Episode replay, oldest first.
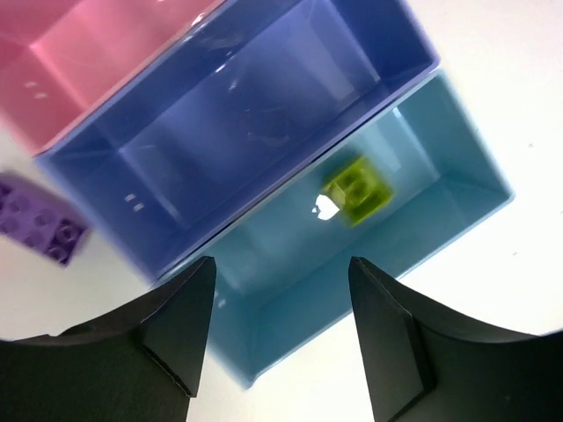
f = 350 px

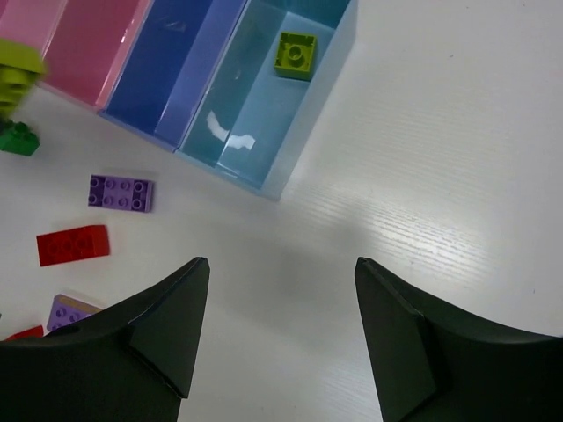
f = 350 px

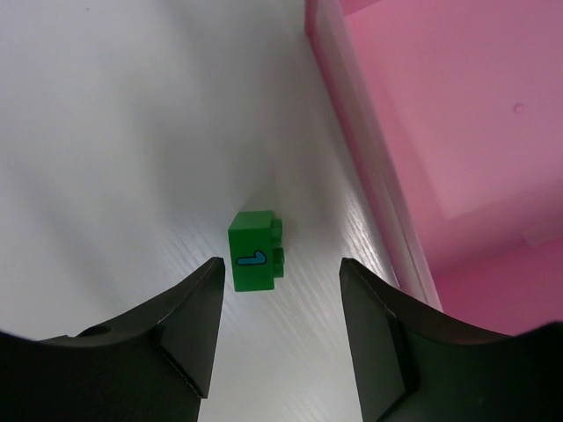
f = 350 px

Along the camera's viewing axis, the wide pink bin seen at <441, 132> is 0.172 meters out.
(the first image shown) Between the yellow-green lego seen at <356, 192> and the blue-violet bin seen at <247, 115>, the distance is 0.083 meters.
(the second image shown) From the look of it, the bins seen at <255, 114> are 0.323 meters from the camera.
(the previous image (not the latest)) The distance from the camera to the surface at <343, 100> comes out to 0.312 meters.
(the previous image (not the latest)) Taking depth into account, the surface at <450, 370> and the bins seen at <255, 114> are 0.292 meters apart.
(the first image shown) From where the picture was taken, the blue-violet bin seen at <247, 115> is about 0.215 meters away.
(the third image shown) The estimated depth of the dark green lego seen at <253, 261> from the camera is 0.161 meters.
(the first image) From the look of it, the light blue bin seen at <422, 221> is 0.200 meters from the camera.
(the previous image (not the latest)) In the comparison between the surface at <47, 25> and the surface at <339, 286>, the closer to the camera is the surface at <339, 286>.
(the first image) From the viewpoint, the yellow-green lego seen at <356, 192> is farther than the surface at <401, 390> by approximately 0.125 meters.
